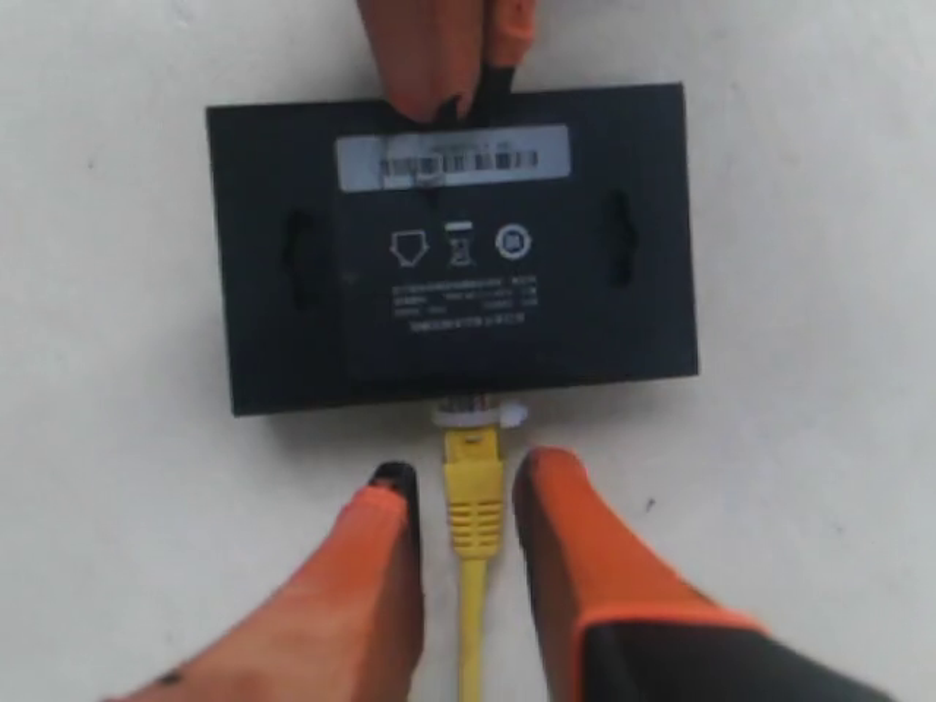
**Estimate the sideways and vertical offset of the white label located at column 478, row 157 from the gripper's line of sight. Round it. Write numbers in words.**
Right zero centimetres / up six centimetres.

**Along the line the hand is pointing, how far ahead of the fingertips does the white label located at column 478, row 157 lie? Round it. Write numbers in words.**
Three centimetres.

